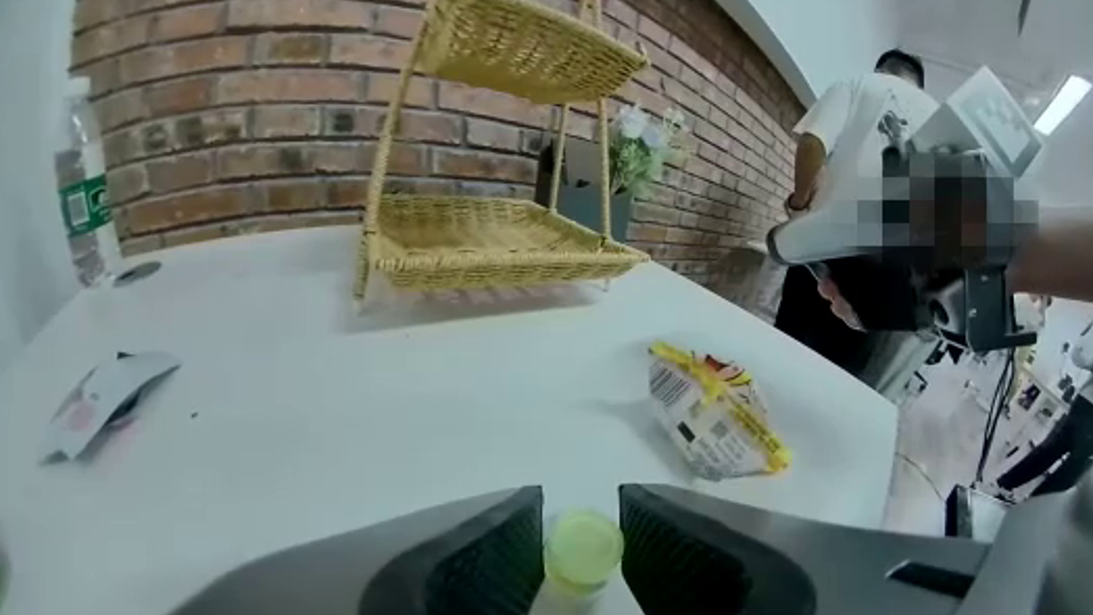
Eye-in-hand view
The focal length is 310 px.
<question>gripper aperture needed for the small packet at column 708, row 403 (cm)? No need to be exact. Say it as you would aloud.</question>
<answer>Five centimetres</answer>
